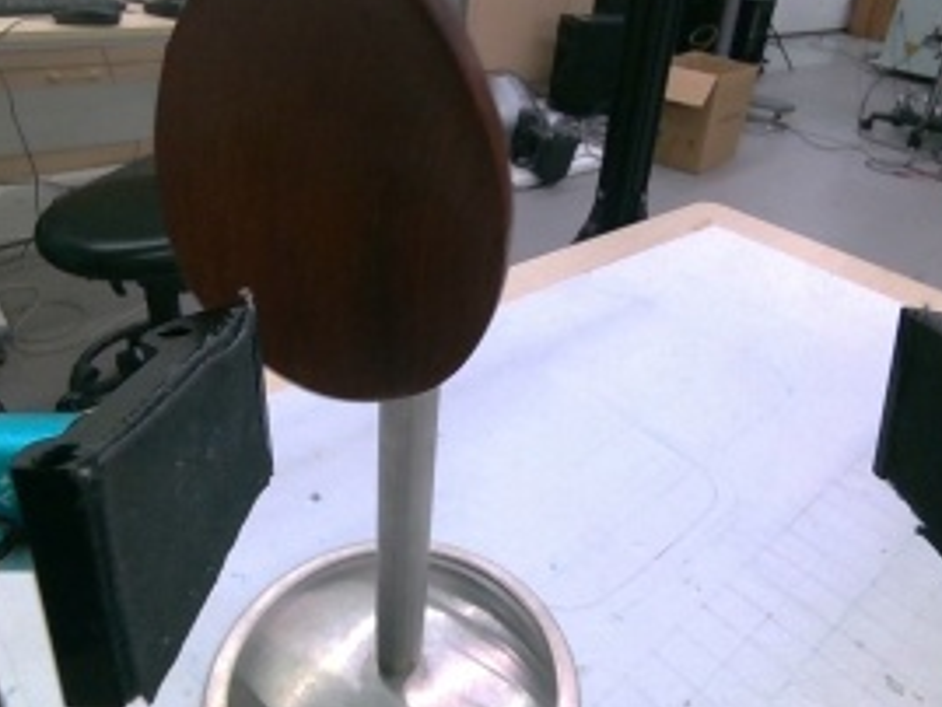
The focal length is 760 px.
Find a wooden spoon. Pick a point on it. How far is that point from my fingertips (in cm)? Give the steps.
Where the fingertips would meet: at (562, 358), depth ≈ 11.4 cm
Wooden spoon: at (330, 131), depth ≈ 12.9 cm
Ahead = object depth - fingertip depth = 12.9 - 11.4 = 1.5 cm
Right of the fingertips ≈ -3.8 cm
Down from the fingertips ≈ -3.7 cm
Total distance = √(ahead² + right² + down²) = √(1.5² + (-3.8)² + (-3.7)²) = 5.5 cm
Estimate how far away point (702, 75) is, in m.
2.830
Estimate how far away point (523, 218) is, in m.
2.419
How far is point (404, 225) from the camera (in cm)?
13.6
